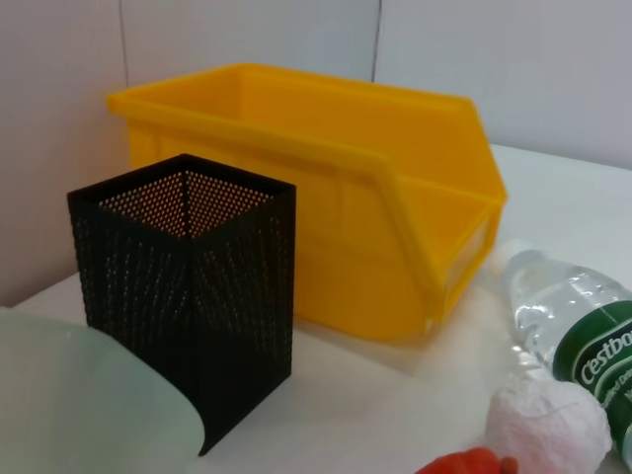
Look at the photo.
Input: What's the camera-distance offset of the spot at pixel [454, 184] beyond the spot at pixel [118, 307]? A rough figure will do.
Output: Roughly 6 in
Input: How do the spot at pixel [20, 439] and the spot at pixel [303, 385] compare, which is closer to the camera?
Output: The spot at pixel [20, 439]
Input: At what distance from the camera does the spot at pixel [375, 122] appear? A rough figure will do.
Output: Roughly 17 in
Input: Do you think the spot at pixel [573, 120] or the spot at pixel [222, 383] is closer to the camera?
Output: The spot at pixel [222, 383]
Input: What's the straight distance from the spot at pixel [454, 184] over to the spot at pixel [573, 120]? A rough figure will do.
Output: Roughly 14 in
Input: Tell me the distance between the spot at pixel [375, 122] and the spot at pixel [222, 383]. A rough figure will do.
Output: Roughly 9 in
